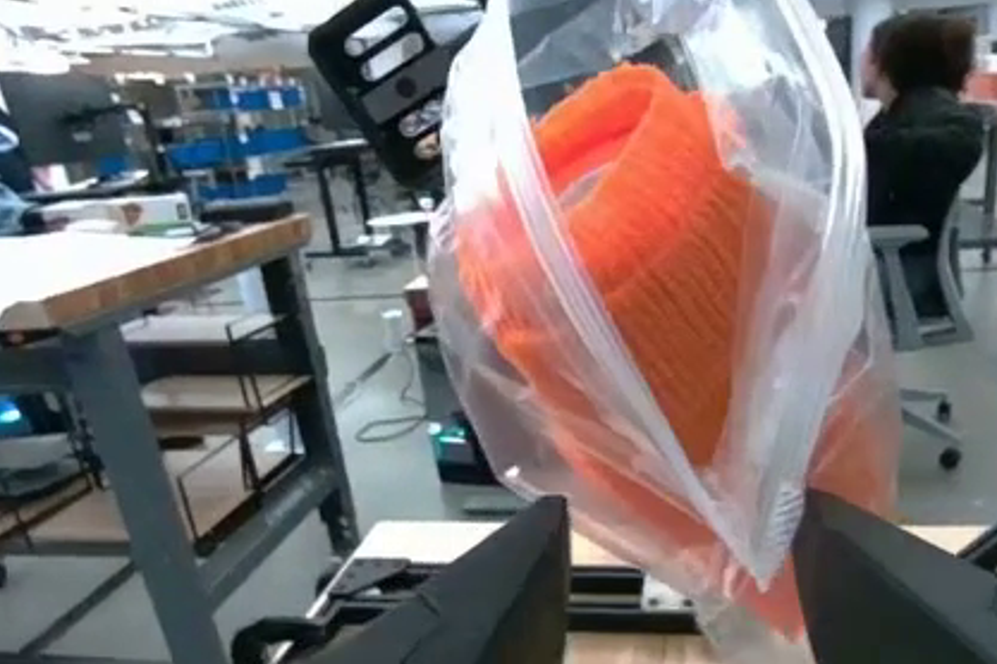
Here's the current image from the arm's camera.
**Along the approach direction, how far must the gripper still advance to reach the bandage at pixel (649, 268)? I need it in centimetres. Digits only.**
1.4

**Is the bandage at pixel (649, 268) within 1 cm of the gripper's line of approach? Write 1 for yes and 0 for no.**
0

